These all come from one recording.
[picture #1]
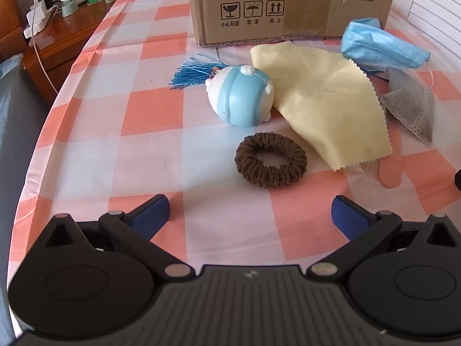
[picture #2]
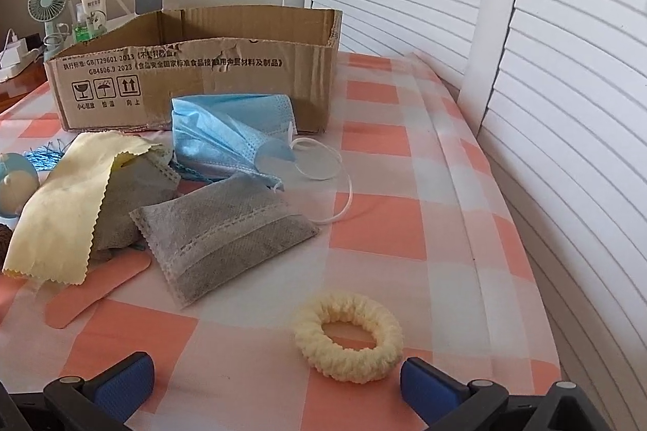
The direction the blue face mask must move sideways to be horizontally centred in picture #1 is left.
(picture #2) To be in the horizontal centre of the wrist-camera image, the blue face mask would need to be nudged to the right.
